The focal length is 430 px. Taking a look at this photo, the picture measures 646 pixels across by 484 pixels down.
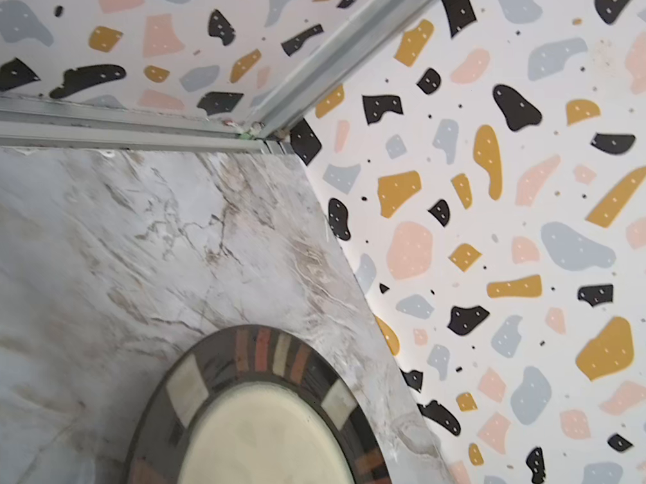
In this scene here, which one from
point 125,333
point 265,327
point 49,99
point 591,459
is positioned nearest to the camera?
point 125,333

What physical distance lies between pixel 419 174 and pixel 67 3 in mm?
341

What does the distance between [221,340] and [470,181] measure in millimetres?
323

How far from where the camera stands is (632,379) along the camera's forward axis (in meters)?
0.426

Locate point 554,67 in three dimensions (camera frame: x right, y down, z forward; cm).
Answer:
(20.3, -14.0, 42.2)

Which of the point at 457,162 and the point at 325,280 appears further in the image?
the point at 457,162

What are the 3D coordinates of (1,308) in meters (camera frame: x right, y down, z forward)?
(-0.142, 0.028, 0.178)

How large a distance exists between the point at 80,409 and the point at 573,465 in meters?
0.488

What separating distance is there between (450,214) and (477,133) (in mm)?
78

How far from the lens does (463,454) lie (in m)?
0.500

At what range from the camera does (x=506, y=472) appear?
0.483m

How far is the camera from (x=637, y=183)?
1.339 ft

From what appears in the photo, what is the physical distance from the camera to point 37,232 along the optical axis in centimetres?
20.8

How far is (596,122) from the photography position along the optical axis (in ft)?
1.361

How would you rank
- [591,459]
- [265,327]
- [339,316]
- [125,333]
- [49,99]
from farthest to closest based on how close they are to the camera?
[591,459] → [339,316] → [49,99] → [265,327] → [125,333]

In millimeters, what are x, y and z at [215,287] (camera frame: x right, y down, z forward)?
(-75, 31, 292)

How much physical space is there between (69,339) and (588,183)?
1.434ft

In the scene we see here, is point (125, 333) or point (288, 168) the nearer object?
point (125, 333)

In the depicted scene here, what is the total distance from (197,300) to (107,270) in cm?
6.1

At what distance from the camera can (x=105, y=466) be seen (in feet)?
0.587

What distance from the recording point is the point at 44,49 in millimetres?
278

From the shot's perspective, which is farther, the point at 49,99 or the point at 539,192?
the point at 539,192

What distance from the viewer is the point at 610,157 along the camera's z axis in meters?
0.413
